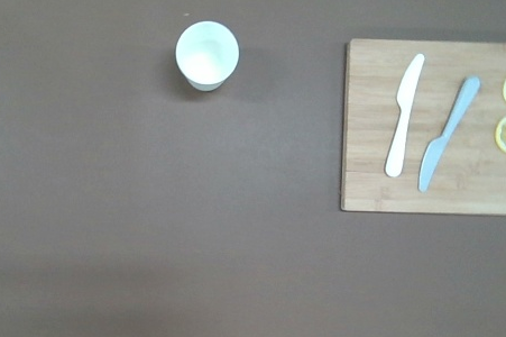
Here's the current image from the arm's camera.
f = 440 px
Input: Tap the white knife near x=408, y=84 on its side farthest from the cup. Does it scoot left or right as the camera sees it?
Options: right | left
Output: left
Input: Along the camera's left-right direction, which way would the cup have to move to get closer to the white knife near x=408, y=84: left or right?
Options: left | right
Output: right
